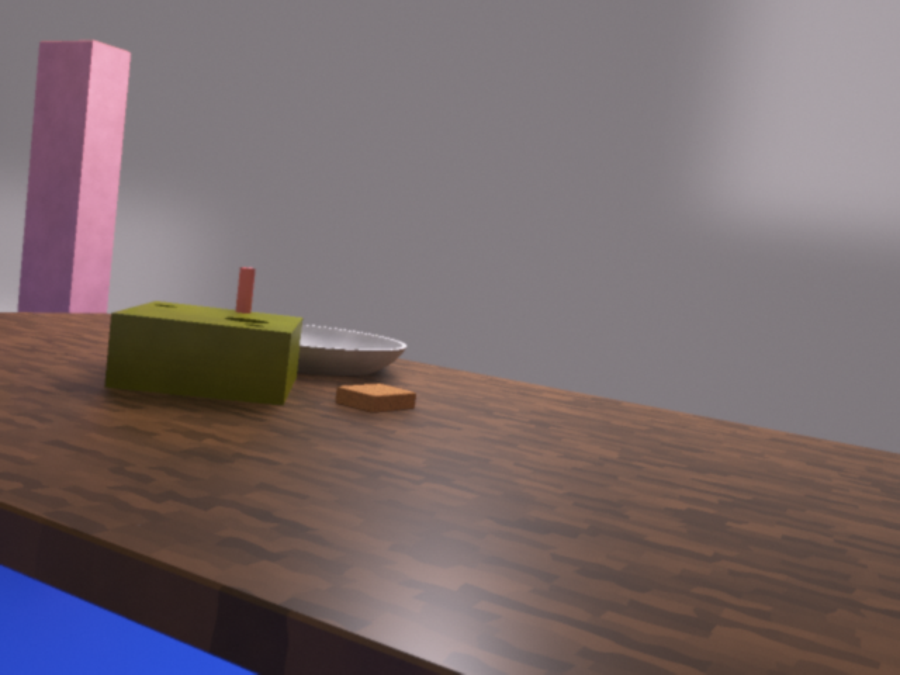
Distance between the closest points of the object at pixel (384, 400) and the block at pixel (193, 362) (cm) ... 4
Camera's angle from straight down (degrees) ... 85
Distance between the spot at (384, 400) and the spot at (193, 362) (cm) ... 16
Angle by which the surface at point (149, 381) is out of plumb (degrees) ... 0
